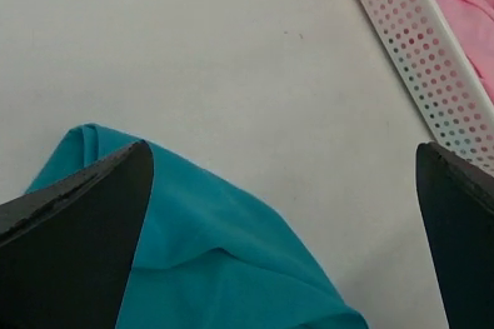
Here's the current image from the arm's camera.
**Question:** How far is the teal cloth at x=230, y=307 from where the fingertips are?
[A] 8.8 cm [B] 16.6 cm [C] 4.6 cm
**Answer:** [B] 16.6 cm

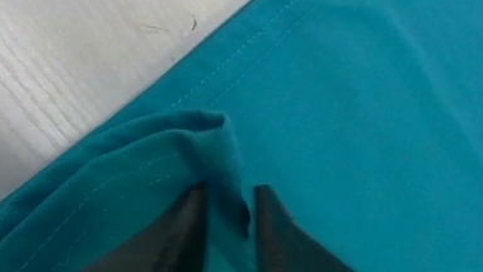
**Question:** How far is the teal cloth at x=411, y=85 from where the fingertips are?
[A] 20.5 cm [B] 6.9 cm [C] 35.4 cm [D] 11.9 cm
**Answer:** [D] 11.9 cm

